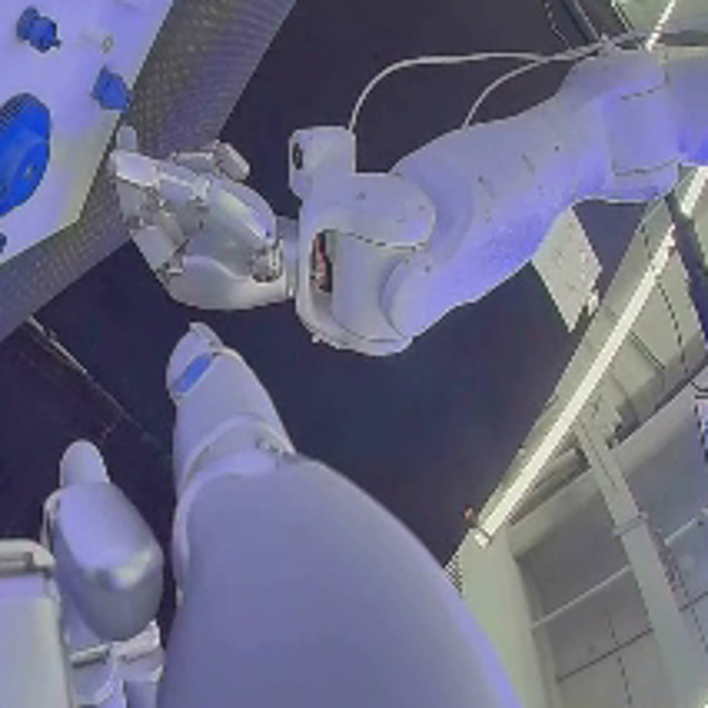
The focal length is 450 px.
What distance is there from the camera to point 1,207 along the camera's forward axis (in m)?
0.202

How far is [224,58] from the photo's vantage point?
51.8 cm

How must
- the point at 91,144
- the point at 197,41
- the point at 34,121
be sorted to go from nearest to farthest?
the point at 34,121 < the point at 91,144 < the point at 197,41

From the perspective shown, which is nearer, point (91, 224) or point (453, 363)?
point (91, 224)

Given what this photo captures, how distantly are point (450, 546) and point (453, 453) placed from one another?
222 millimetres

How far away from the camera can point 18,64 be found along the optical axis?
0.579ft

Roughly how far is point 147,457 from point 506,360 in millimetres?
973

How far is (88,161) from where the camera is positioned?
327mm

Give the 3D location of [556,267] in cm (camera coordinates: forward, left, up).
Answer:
(129.0, -58.3, 21.9)

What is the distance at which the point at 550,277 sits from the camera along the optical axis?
1.281 m

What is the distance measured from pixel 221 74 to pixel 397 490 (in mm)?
932

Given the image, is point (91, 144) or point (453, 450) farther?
point (453, 450)

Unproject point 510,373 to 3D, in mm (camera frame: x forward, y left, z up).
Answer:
(1289, -444, -28)

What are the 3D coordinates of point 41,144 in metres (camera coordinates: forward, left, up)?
(0.209, 0.162, 0.107)

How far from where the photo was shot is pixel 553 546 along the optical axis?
298.1 cm

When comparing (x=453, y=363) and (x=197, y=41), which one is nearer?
(x=197, y=41)

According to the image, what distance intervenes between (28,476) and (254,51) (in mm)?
704

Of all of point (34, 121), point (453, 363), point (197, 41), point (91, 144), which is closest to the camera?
point (34, 121)

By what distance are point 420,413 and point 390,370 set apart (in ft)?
0.441

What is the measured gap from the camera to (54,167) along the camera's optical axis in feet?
0.905

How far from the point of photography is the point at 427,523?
1.255 metres

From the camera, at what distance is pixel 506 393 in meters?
1.291

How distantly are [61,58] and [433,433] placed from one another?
1132 mm
